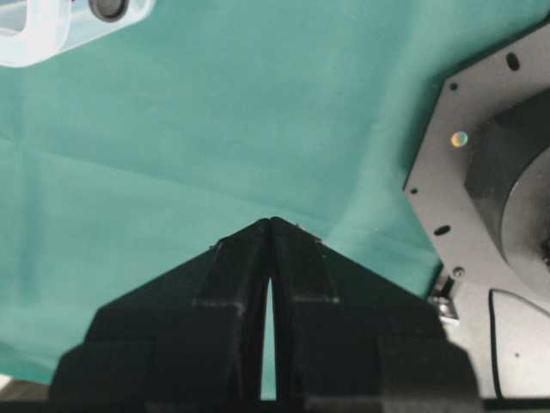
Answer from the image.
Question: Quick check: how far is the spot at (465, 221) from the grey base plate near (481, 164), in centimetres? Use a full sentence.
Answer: The grey base plate near (481, 164) lies at a distance from the spot at (465, 221) of about 4.7 centimetres.

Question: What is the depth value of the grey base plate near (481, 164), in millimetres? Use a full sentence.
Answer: Seen from the camera, the grey base plate near (481, 164) lies at a depth of 386 millimetres.

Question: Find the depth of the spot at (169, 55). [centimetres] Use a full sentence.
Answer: The spot at (169, 55) is at a depth of 40.4 centimetres.

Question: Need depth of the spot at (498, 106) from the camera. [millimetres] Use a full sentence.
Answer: From the lens, the spot at (498, 106) is about 370 millimetres away.

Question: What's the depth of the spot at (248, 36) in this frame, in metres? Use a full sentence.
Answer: Seen from the camera, the spot at (248, 36) lies at a depth of 0.394 metres.

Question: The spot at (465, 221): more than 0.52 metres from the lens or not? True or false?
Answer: false

